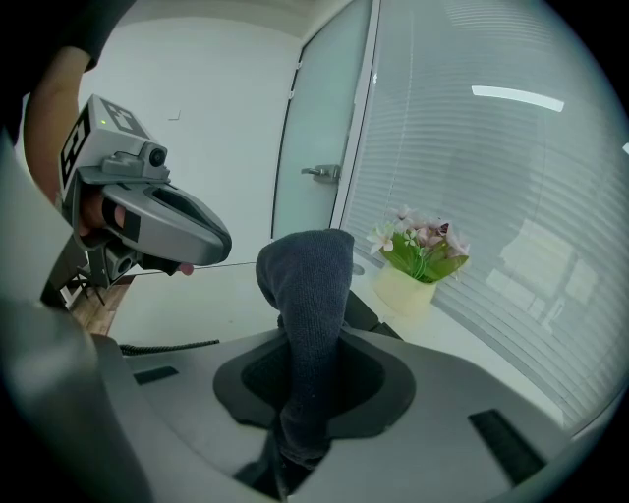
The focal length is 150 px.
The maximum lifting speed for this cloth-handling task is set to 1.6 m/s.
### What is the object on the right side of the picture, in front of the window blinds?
It is a pale yellow pot holding pink and white flowers with green leaves.

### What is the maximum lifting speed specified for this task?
The maximum lifting speed is 1.6 m/s.

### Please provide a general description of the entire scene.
A wide-angle view shows a gripper holding a dark blue-grey cloth above a white table, with a potted arrangement of flowers to the right. On the left, a person's hand holds a second grey gripper device bearing black and white markers. A white wall, a frosted glass door and a glass panel with blinds are visible in the background.

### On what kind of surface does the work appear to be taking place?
A white tabletop.

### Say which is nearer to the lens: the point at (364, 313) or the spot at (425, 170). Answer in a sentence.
Of the point at (364, 313) and the spot at (425, 170), the shallower in depth is the point at (364, 313).

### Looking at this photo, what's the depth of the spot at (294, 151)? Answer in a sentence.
The range from the camera to the spot at (294, 151) is 35.9 inches.

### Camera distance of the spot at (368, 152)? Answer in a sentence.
The spot at (368, 152) sits 17.6 inches from the camera.

